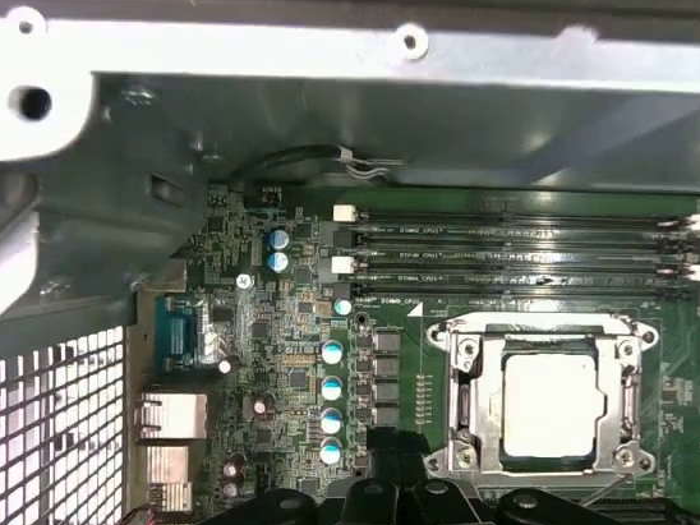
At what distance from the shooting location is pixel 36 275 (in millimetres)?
82

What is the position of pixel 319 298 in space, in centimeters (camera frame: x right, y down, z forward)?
(-1.3, 1.5, 21.9)

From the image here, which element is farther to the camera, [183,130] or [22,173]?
[183,130]

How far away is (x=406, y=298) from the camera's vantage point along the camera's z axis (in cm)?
21.9

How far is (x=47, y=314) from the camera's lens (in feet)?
0.421

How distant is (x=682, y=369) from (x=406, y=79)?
0.727ft

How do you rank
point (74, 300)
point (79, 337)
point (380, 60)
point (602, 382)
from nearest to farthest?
point (380, 60)
point (74, 300)
point (79, 337)
point (602, 382)

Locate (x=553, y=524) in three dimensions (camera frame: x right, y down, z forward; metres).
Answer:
(0.041, 0.052, 0.099)

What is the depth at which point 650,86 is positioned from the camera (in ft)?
0.226

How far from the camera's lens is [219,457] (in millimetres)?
218

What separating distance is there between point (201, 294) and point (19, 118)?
15.5cm

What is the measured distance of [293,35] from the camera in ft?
0.220

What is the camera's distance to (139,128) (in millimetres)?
113

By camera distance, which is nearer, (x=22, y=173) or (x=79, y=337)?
(x=22, y=173)

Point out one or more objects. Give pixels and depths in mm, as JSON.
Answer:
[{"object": "socket", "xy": [463, 382], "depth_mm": 217}]

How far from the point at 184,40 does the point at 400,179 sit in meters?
0.154

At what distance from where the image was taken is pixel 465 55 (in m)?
0.068

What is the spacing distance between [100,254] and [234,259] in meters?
0.106
